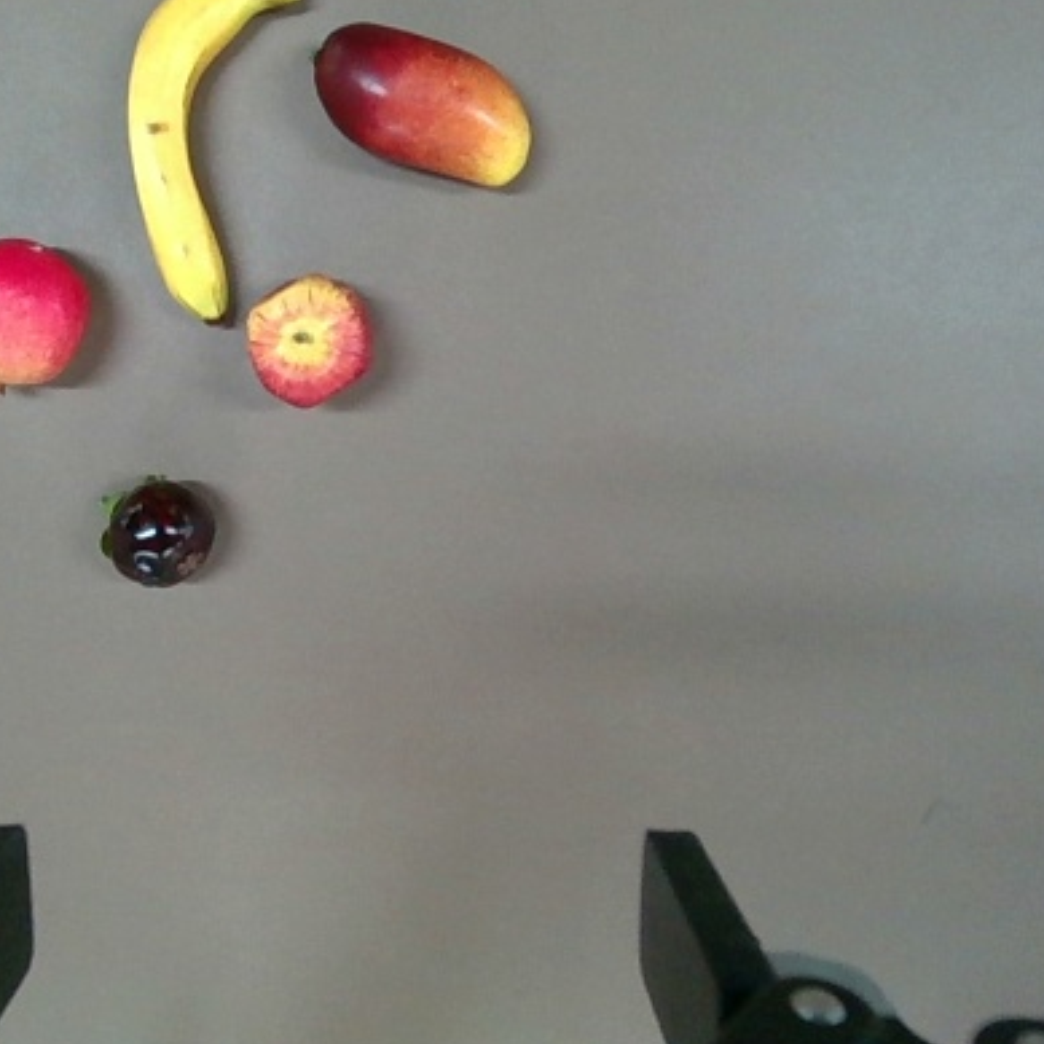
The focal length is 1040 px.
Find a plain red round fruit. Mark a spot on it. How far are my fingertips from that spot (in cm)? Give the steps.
Where the fingertips would meet: at (335, 885), depth ≈ 16.4 cm
Plain red round fruit: at (20, 304), depth ≈ 54.8 cm
Forward = object depth - fingertip depth = 54.8 - 16.4 = 38.4 cm
Right of the fingertips ≈ -19.1 cm
Down from the fingertips ≈ -16.1 cm
Distance = √(forward² + right² + down²) = √(38.4² + (-19.1)² + (-16.1)²) = 45.8 cm
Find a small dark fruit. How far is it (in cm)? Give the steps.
Location: (157, 540)
Edge pixels: (106, 532), (213, 532)
Size in pixels = 213 - 106 = 107 px
Real size ≈ 5.9 cm
Distance = focal length · real size / size in pixels = 1040 · 5.9 / 107 = 57.3 cm
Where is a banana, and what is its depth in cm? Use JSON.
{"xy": [205, 12], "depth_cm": 55.0}
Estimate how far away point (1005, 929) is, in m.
0.654
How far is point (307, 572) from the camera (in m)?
0.628
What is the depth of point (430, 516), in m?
0.621
